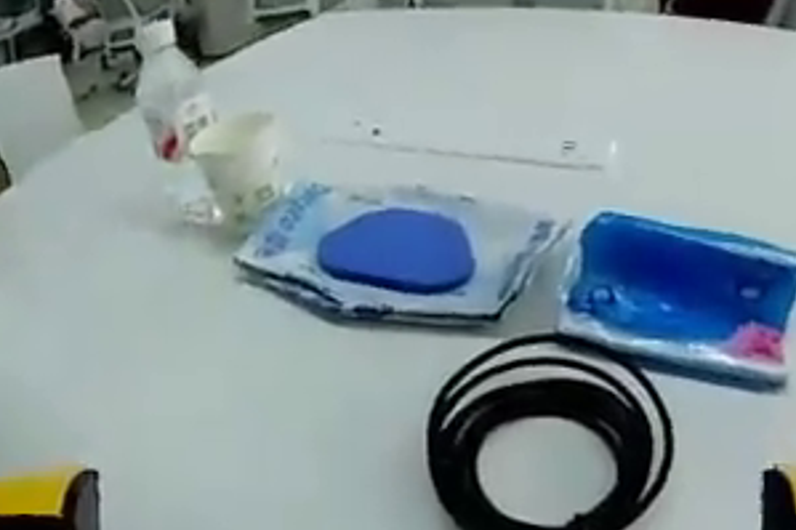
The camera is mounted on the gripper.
the cup at (238, 150) width across: 6.3 centimeters
the cup at (238, 150) distance to camera: 40.7 centimeters
